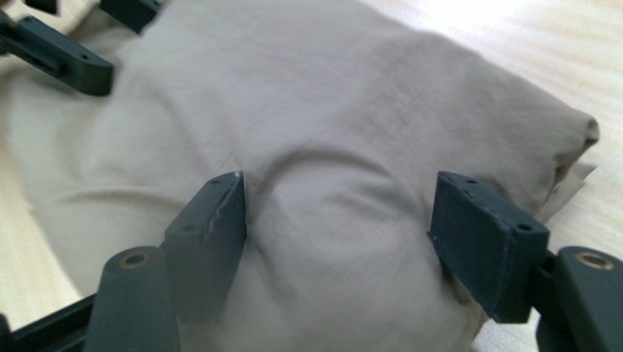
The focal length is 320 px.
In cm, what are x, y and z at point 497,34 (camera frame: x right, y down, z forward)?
(10.3, -7.8, 17.5)

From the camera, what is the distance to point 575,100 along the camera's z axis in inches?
5.57

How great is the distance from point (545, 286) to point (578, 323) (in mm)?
13

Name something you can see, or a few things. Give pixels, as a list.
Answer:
- cloth (331,94)

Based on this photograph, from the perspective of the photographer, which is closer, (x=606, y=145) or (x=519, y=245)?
(x=519, y=245)

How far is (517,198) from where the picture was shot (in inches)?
4.17

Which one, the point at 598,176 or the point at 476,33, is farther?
the point at 476,33

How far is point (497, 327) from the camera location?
0.09 m

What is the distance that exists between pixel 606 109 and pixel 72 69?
24.5 cm

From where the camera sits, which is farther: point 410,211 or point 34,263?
point 34,263

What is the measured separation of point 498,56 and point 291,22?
118 mm

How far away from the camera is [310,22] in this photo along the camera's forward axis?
0.633 ft

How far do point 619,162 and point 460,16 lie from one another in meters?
0.11

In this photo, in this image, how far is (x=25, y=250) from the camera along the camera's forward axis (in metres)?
0.14

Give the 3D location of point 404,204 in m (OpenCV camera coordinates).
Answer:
(0.034, 0.011, 0.117)

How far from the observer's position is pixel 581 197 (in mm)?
121

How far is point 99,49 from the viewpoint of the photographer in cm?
23.0

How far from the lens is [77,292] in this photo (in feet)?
0.39
